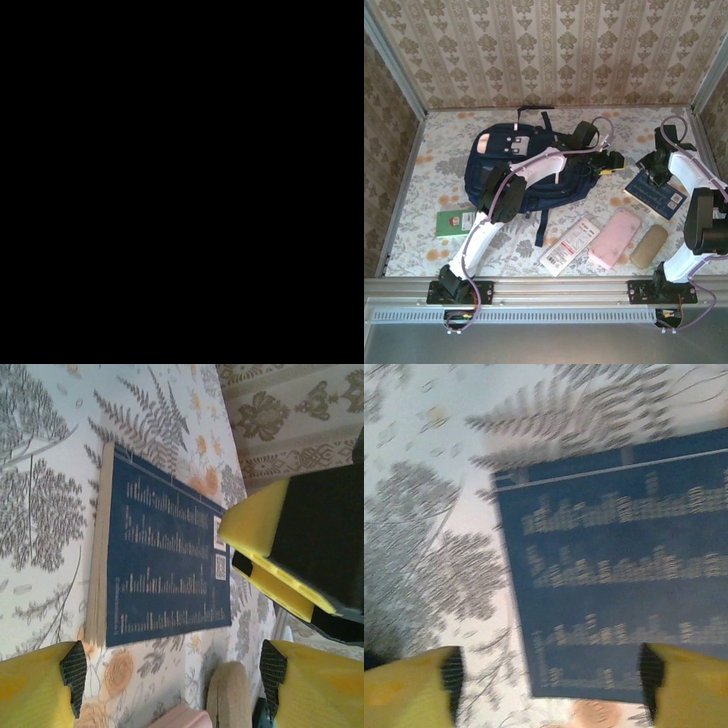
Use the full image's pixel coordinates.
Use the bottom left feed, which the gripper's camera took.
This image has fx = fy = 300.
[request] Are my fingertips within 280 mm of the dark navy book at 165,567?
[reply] yes
